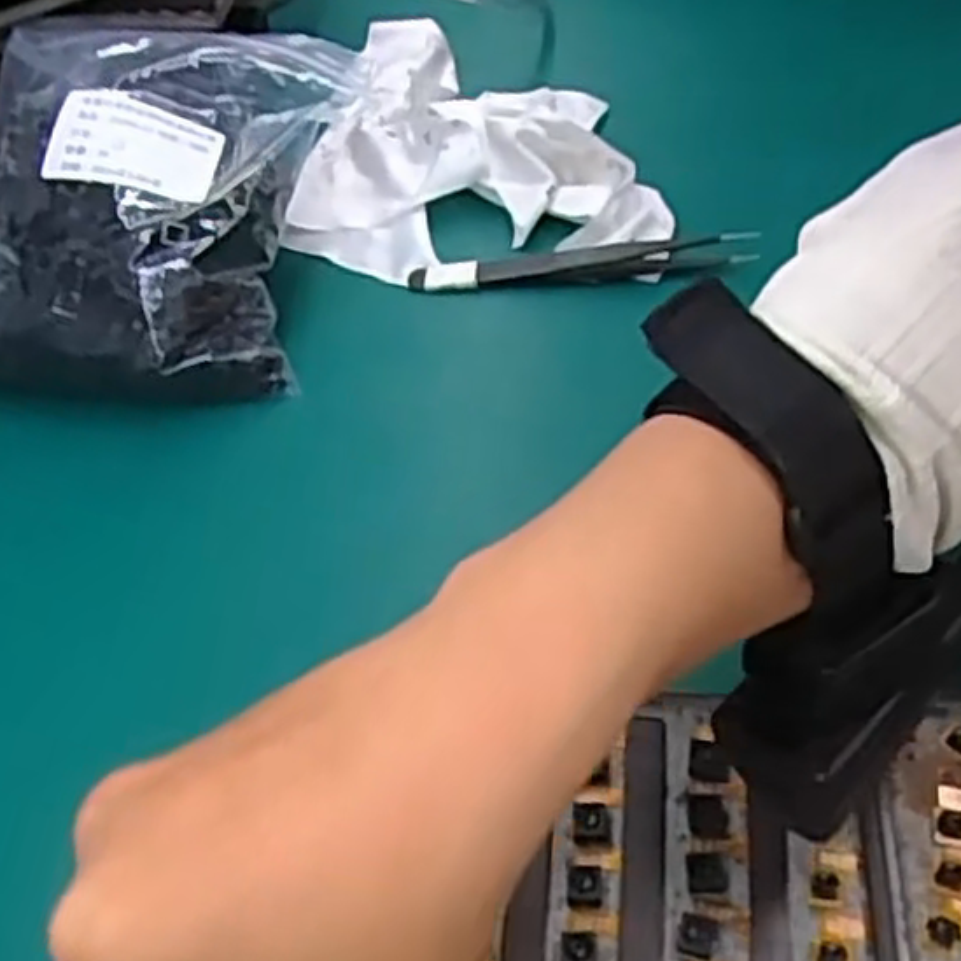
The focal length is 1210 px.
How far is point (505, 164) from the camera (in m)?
0.501
